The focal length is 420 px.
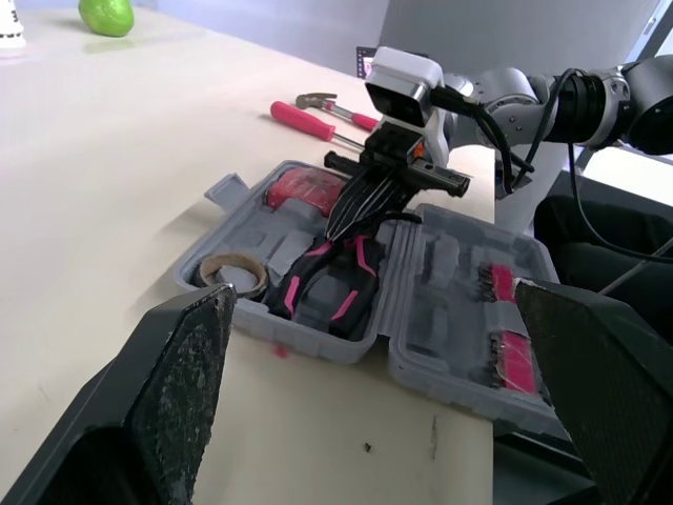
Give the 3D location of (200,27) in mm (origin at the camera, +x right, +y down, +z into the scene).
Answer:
(-283, -459, 833)

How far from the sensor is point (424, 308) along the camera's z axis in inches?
10.23

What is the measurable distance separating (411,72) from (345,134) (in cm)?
25.8

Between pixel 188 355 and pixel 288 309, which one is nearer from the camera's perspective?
pixel 188 355

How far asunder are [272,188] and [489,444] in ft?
0.743

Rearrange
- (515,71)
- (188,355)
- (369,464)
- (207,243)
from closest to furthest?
(188,355) < (369,464) < (207,243) < (515,71)

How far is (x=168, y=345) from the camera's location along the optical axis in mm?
66

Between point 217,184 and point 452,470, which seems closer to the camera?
point 452,470

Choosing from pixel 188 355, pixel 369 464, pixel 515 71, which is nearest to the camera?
pixel 188 355

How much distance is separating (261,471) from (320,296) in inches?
4.14

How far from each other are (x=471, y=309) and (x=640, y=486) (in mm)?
211

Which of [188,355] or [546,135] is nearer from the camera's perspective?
[188,355]

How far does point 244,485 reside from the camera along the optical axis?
0.519 feet

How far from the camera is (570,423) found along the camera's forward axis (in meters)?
0.081

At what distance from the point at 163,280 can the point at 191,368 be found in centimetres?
17.4

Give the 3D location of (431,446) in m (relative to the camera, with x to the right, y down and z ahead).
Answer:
(0.043, 0.090, 0.193)

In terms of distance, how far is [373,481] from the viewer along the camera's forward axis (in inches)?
6.82

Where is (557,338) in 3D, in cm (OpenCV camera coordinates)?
(4.5, 1.7, 8.5)

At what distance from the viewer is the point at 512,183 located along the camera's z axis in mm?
350

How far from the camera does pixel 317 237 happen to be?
0.291 metres

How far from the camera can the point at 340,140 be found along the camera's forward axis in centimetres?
48.9

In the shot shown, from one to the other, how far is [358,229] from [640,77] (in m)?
0.273

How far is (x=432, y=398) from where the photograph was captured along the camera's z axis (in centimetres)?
21.6
